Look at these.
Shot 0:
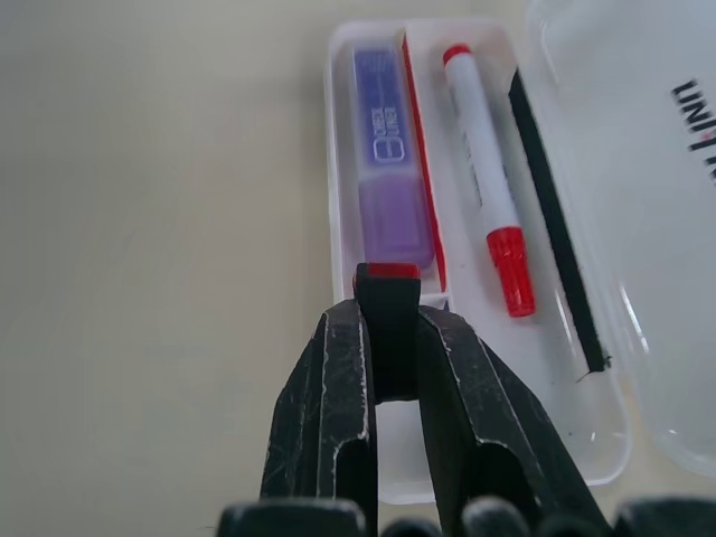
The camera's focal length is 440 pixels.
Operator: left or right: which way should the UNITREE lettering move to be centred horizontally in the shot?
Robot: Left
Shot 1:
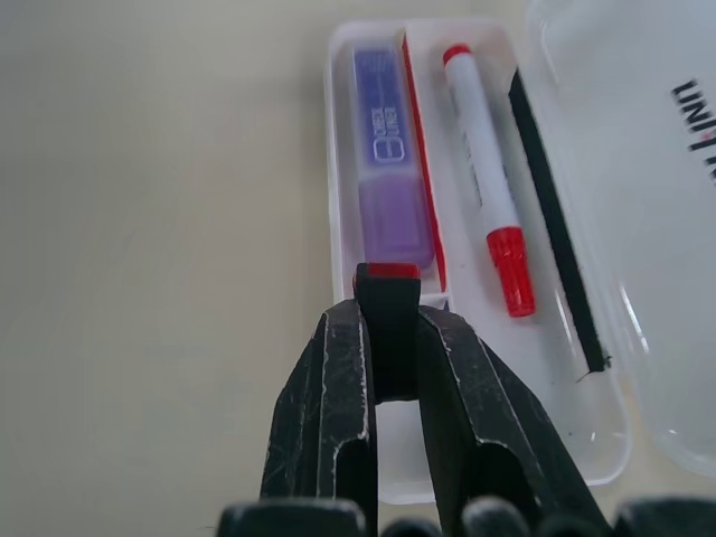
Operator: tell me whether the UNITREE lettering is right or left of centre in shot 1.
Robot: Right
